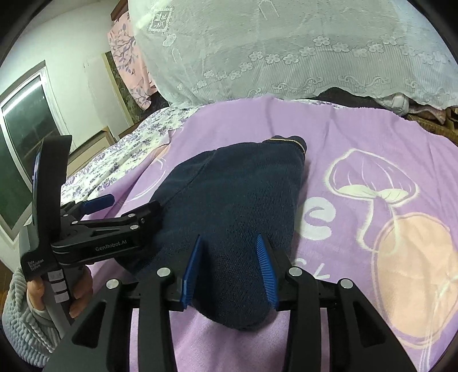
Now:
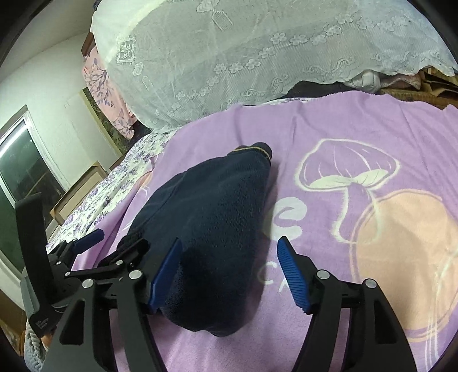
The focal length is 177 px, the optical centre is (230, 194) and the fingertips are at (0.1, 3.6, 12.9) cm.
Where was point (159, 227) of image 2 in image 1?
[185, 209]
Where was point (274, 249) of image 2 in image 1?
[304, 245]
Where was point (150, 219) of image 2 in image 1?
[173, 197]
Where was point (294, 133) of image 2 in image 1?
[326, 137]
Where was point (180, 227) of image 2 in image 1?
[209, 212]
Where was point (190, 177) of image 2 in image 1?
[221, 157]
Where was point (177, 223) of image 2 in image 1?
[206, 206]
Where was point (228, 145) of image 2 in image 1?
[258, 133]
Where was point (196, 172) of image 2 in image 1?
[228, 153]
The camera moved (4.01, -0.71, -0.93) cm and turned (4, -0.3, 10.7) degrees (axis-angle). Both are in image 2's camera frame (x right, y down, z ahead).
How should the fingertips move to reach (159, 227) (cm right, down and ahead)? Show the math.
Match in image 1: (185, 209)
Lens distortion: too large to triangulate
Estimated depth ≈ 18.3 cm
Right of the camera ≈ -7.9 cm
Down from the camera ≈ 3.7 cm
Offset = (right, down, depth) - fingertips = (-7.9, 3.7, 18.3) - (0.1, 3.6, 12.9) = (-8.0, 0.1, 5.4) cm
Between the fingers? no
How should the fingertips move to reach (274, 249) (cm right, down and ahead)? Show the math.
Match in image 1: (304, 245)
Lens distortion: too large to triangulate
Estimated depth ≈ 16.6 cm
Right of the camera ≈ 4.4 cm
Down from the camera ≈ 5.5 cm
Offset = (right, down, depth) - fingertips = (4.4, 5.5, 16.6) - (0.1, 3.6, 12.9) = (4.3, 1.9, 3.7) cm
Between the fingers? no
